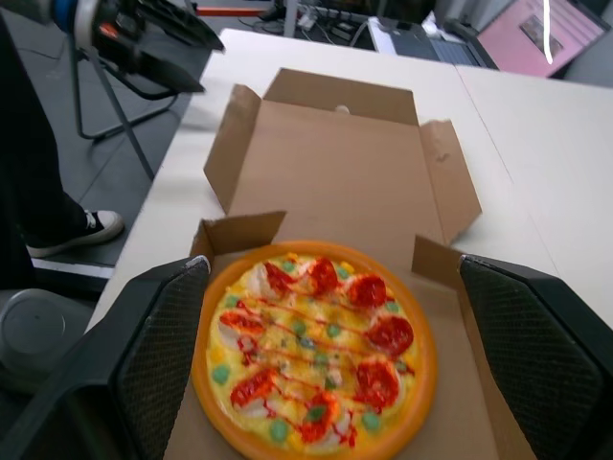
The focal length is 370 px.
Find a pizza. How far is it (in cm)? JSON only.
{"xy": [313, 347], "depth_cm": 25.3}
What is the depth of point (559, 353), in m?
0.064
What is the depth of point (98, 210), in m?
1.144
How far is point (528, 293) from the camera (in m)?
0.073
